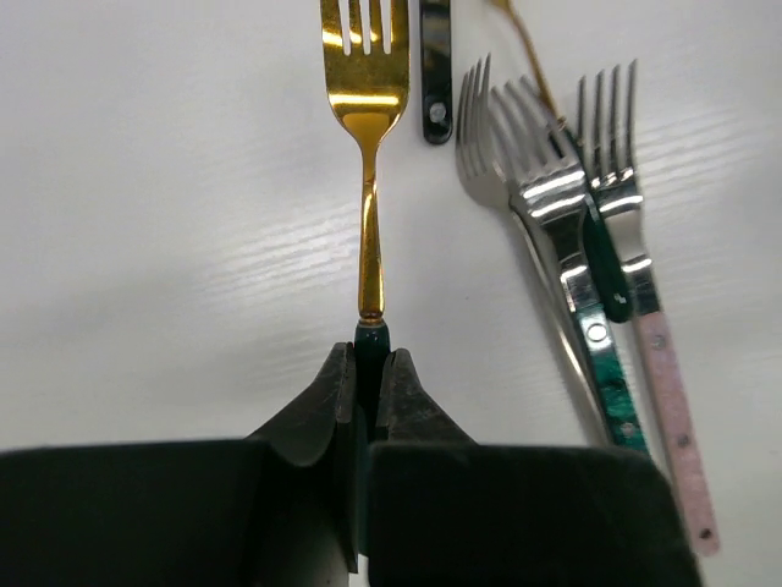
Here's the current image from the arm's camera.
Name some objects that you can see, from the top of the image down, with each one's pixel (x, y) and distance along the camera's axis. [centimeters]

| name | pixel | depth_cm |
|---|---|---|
| silver fork | [513, 155] | 19.2 |
| silver fork | [609, 157] | 19.6 |
| fork with green handle | [610, 283] | 19.8 |

